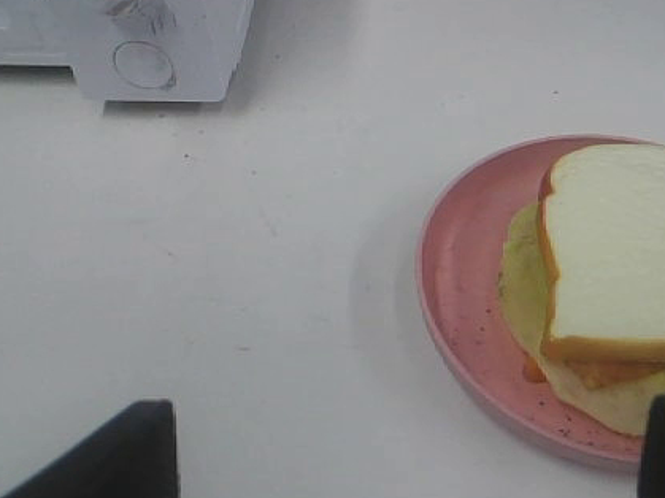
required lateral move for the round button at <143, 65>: Left
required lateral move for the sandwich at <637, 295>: Right
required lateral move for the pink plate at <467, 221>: Right
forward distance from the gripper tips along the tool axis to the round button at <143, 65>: 40.7 cm
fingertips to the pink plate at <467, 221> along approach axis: 32.9 cm
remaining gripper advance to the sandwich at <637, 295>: 23.9 cm
